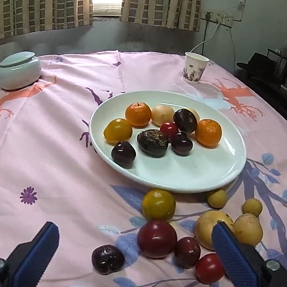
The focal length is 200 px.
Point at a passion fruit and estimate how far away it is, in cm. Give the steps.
Pixel: (152, 142)
Endpoints: (139, 132), (165, 152)
Size in the image = √((165 − 139)² + (152 − 132)²) = 33 px
True size ≈ 4.6 cm
Depth = focal length × true size / size in the image = 200 × 4.6 / 33 = 27.9 cm
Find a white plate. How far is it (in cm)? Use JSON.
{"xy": [199, 175], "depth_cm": 27.8}
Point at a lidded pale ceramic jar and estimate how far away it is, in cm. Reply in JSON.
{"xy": [19, 69], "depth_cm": 42.4}
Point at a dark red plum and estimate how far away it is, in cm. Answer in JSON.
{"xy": [157, 239], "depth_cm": 17.9}
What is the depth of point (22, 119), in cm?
35.0
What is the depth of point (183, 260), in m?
0.18
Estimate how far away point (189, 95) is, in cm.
47.3
